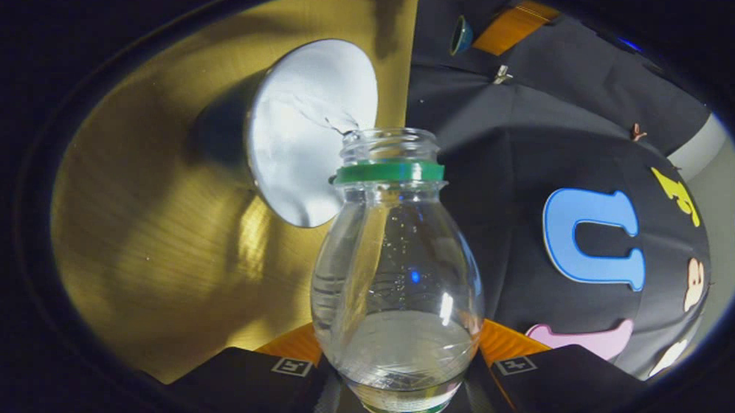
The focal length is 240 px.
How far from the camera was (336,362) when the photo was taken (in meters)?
0.073

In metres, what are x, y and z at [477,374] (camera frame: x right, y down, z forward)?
(0.040, 0.073, 0.061)

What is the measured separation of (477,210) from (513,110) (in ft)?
0.891

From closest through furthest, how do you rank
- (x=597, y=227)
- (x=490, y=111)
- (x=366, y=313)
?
(x=366, y=313)
(x=597, y=227)
(x=490, y=111)

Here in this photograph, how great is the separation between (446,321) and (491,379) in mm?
32

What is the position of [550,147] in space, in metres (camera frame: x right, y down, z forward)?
(0.369, -0.152, 0.364)

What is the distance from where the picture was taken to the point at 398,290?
0.223 ft

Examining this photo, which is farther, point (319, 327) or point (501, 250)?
point (501, 250)

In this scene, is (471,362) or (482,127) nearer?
(471,362)

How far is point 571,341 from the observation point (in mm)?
265

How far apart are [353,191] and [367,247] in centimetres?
2.2

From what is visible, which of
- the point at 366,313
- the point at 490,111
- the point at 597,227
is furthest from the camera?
the point at 490,111

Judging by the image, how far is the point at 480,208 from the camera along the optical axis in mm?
437

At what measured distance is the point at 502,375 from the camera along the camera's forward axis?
4.9 cm

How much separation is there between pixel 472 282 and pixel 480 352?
0.126 ft

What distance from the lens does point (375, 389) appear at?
0.219 feet

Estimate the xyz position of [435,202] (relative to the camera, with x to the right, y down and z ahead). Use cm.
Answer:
(2.3, -0.2, 7.7)

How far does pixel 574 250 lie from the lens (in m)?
0.317

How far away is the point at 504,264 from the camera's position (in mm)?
396

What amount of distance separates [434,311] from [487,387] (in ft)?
0.133

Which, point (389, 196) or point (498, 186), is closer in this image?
point (389, 196)

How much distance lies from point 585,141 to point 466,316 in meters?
0.530

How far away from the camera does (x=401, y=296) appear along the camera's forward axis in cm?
6.8
